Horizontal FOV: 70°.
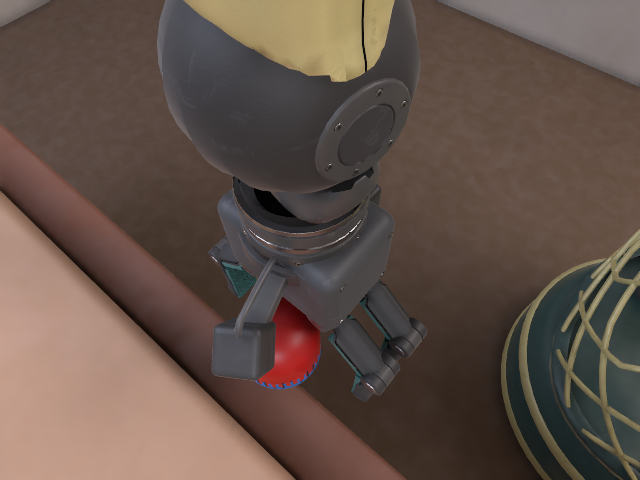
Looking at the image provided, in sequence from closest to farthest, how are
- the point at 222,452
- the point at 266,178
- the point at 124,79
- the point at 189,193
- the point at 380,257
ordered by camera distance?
1. the point at 266,178
2. the point at 380,257
3. the point at 222,452
4. the point at 189,193
5. the point at 124,79

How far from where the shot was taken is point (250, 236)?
0.214 meters

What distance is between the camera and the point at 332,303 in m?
0.221

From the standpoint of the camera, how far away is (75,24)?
5.871 feet

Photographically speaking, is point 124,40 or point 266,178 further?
point 124,40

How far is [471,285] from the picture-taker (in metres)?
1.174

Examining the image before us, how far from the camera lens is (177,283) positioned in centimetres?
39.3

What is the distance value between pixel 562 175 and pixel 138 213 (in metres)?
1.247

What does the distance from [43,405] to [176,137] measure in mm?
1272

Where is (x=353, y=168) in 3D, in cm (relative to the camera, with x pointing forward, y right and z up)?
(14.9, 1.1, 2.3)

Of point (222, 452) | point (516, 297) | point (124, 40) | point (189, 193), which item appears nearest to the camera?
point (222, 452)

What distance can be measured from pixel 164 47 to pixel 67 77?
70.87 inches

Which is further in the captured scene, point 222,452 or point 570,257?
point 570,257

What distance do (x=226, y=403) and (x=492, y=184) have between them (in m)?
1.190

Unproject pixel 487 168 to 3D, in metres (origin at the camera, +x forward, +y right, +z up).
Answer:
(1.373, 0.504, 0.215)

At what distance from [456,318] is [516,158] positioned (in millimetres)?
577

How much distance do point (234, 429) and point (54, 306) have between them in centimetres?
16.6

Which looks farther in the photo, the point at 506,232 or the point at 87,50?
the point at 87,50

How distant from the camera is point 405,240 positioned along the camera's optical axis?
124.8cm

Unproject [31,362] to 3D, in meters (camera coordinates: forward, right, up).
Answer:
(0.319, -0.202, -0.086)

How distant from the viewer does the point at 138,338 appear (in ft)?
1.076

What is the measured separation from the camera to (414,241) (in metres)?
1.246

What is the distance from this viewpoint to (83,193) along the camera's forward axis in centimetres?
135.5
